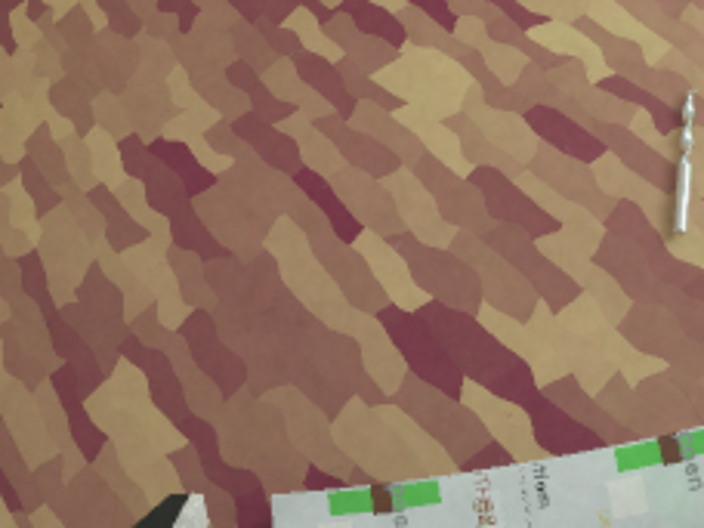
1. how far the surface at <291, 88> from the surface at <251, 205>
~0.059 meters.
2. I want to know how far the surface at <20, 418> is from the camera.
~0.303 meters.
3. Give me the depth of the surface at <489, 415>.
~0.258 meters.
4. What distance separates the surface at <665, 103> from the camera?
~0.284 meters.
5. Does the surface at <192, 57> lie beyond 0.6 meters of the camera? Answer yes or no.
No.
